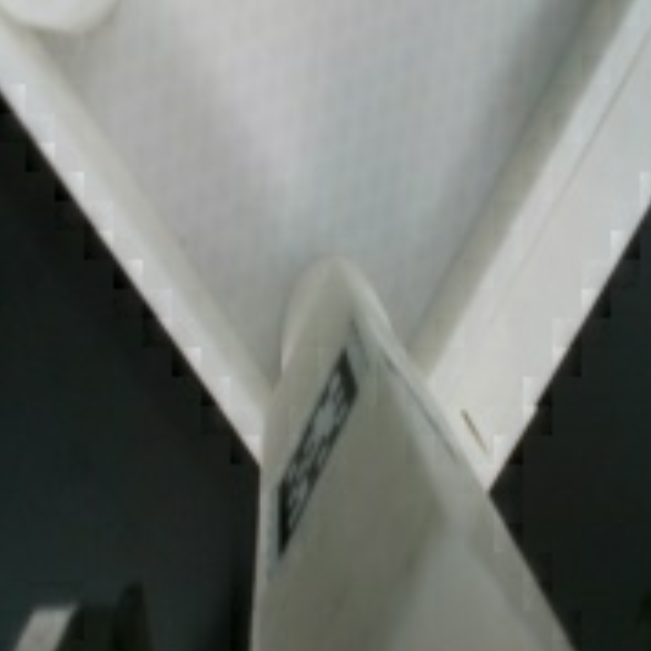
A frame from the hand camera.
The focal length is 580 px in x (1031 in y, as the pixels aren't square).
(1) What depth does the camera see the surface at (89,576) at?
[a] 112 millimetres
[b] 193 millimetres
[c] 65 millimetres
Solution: b
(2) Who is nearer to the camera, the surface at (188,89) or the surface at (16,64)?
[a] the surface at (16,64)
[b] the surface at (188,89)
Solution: a
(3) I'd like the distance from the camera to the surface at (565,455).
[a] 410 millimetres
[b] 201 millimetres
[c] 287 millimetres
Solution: b
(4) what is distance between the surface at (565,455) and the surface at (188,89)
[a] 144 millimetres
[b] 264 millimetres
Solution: a
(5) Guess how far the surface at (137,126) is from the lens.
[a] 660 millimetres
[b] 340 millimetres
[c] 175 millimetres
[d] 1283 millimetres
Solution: c
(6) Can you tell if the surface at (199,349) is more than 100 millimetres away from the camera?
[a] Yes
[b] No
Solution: a
